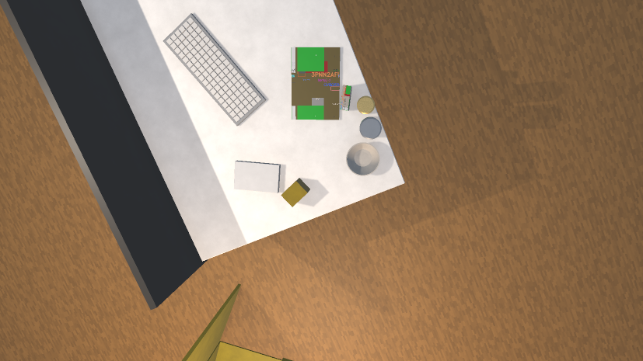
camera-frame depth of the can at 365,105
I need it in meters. 1.26 m
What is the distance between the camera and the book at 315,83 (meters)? 1.38 m
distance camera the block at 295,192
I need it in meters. 1.38 m
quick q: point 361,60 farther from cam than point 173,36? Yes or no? yes
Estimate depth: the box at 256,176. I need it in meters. 1.44 m
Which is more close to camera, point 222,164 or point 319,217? point 222,164
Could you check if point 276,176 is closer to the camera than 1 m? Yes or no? no
